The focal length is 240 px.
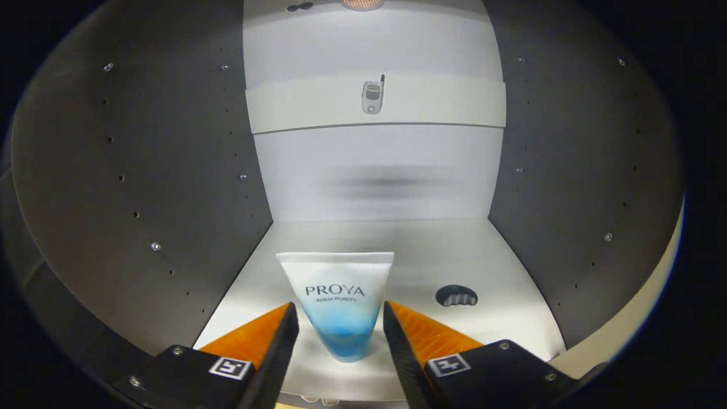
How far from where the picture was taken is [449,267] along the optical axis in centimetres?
24.6

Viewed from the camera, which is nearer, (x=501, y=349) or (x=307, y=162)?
(x=501, y=349)

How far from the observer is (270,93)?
252mm

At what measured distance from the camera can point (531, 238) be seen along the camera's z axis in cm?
21.5

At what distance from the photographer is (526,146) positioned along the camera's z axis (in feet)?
0.712

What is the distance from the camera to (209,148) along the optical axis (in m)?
0.193

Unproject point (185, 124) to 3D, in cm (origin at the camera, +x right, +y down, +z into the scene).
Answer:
(-15.5, -8.3, 15.2)

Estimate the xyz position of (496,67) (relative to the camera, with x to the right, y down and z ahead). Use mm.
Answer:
(181, -205, 220)

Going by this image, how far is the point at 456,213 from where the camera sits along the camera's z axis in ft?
1.088

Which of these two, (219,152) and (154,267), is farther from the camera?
(219,152)

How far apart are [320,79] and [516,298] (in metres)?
0.358

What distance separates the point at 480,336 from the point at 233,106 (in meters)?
0.375

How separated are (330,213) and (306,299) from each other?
239mm

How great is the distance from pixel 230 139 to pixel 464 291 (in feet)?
1.039

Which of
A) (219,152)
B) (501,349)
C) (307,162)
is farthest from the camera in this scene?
(307,162)

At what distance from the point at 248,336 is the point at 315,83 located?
0.958 ft

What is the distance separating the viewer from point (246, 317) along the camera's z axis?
0.179 metres

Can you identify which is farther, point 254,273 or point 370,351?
point 254,273

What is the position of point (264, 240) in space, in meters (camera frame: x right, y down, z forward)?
(-0.137, 0.057, 0.302)

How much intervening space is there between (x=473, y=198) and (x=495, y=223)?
55 millimetres

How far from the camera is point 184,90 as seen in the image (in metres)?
0.139

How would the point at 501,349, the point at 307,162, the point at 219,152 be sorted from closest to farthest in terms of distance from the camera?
the point at 501,349 < the point at 219,152 < the point at 307,162

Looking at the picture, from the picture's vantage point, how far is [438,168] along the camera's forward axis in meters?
0.297
